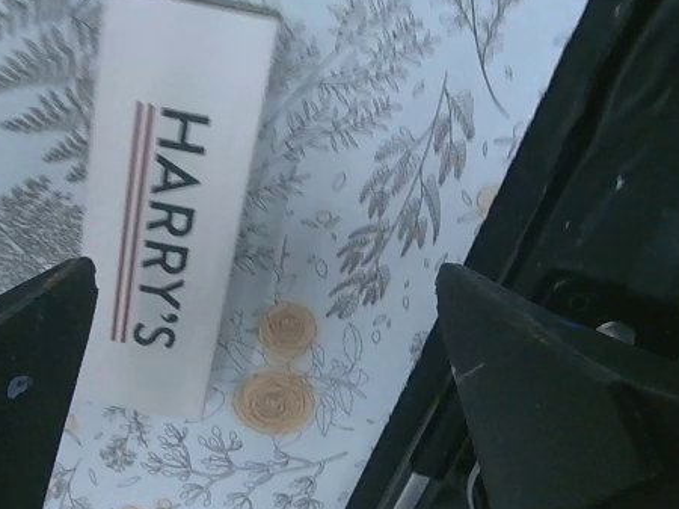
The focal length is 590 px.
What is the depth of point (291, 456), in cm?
29.4
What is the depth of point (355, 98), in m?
0.227
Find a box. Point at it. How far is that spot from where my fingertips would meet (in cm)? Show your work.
Where the fingertips would meet: at (264, 275), depth ≈ 14.9 cm
Box: at (186, 58), depth ≈ 19.0 cm
Forward = object depth - fingertip depth = 19.0 - 14.9 = 4.1 cm
Right of the fingertips ≈ -2.6 cm
Down from the fingertips ≈ -6.5 cm
Distance = √(forward² + right² + down²) = √(4.1² + (-2.6)² + (-6.5)²) = 8.1 cm
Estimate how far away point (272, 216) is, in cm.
24.6
